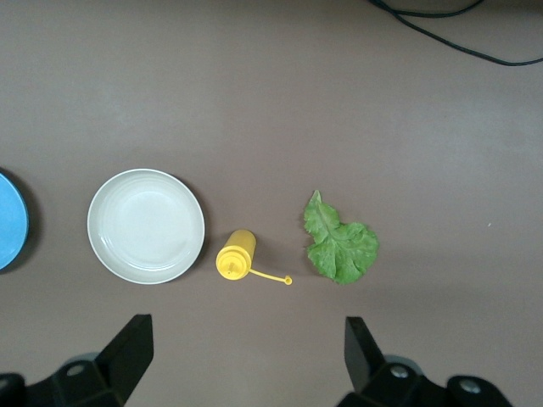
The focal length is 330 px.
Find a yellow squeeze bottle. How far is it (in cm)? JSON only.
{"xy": [234, 258], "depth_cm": 42.5}
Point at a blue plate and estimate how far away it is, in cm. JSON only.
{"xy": [13, 215], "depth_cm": 56.3}
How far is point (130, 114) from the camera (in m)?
0.556
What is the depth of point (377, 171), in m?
0.570
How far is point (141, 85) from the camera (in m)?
0.550
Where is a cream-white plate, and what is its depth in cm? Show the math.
Location: (146, 229)
Edge pixels: (87, 226), (204, 226)
Size in the image = 204 - 87 = 117 px
Physical size ≈ 19.7 cm
Depth = focal length * physical size / size in the image = 330 * 19.7 / 117 = 55.6 cm
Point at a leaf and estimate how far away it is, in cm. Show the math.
Location: (342, 253)
Edge pixels: (305, 221), (367, 268)
Size in the image = sqrt((367 - 305)^2 + (268 - 221)^2) = 78 px
Physical size ≈ 13.7 cm
Depth = focal length * physical size / size in the image = 330 * 13.7 / 78 = 58.0 cm
